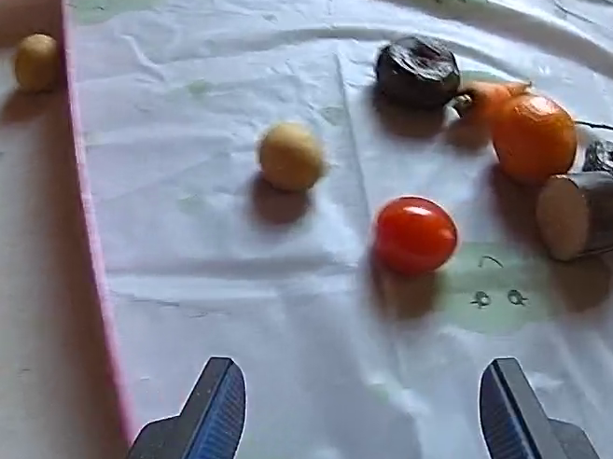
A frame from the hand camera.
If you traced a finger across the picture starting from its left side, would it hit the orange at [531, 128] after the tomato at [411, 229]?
yes
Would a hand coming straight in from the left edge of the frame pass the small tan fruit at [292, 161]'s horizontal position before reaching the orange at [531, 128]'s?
yes
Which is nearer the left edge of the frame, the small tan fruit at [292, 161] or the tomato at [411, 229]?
the small tan fruit
